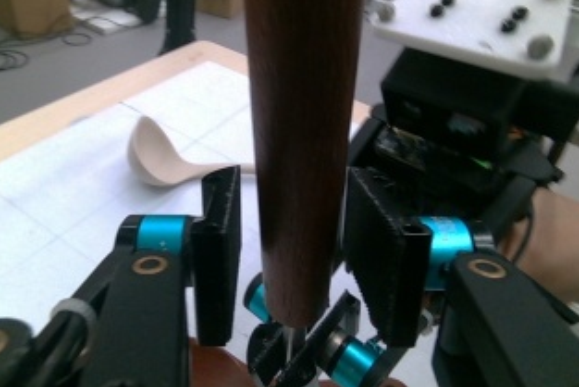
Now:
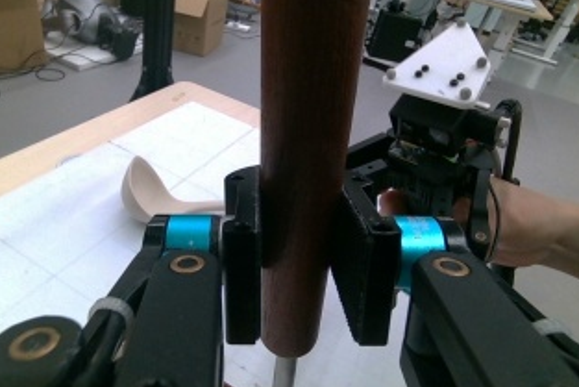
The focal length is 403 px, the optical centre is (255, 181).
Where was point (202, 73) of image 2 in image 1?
[227, 35]
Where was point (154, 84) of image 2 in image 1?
[176, 45]
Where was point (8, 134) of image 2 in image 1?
[36, 99]
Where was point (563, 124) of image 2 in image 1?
out of view
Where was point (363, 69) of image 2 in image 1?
hidden
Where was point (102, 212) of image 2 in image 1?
[110, 173]
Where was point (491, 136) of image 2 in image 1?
moved
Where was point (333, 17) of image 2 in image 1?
moved
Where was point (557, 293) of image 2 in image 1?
out of view
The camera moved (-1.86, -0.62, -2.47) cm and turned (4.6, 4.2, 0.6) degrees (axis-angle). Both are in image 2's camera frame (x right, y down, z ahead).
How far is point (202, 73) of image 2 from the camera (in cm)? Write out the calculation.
Match in image 1: (227, 35)
Lens distortion: small
With the camera's turn undone = (227, 35) rotated by (-4.6, -4.2, -0.6) degrees = (197, 70)
Parallax in x = 197 − 202 = -5 px, too small to triangulate
Estimated depth ≈ 243.8 cm
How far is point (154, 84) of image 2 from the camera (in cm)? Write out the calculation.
Match in image 1: (176, 45)
Lens distortion: small
With the camera's turn undone = (176, 45) rotated by (-4.6, -4.2, -0.6) degrees = (146, 79)
Parallax in x = 146 − 154 = -8 px, too small to triangulate
Estimated depth ≈ 151.2 cm
